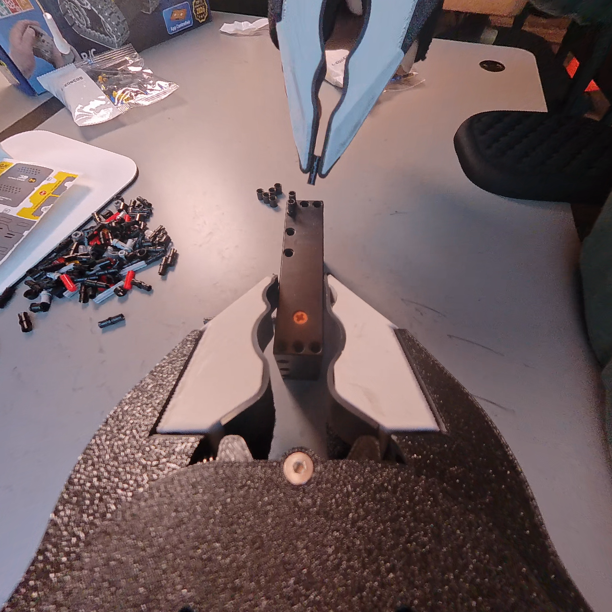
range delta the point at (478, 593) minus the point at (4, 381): -130mm
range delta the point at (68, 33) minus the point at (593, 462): 174mm
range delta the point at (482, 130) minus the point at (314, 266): 127mm
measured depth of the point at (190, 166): 271mm
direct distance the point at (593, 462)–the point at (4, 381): 366mm
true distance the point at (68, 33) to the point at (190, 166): 269mm
